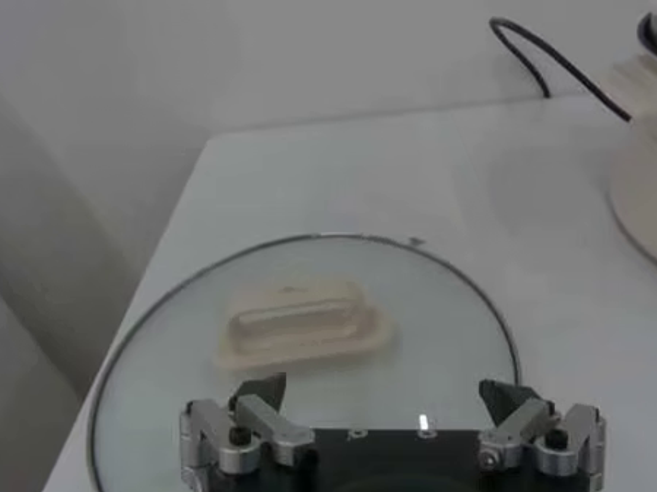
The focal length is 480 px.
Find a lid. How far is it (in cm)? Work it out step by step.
Pixel: (396, 387)
Edges: (89, 441), (483, 294)
Size in the image = √((483 − 89)² + (441 − 294)²) = 421 px
Actual size ≈ 28.1 cm
Distance = focal length × actual size / size in the image = 480 × 28.1 / 421 = 32.0 cm
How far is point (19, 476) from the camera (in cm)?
62.1
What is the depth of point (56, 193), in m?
0.65
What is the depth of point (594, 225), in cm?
42.0
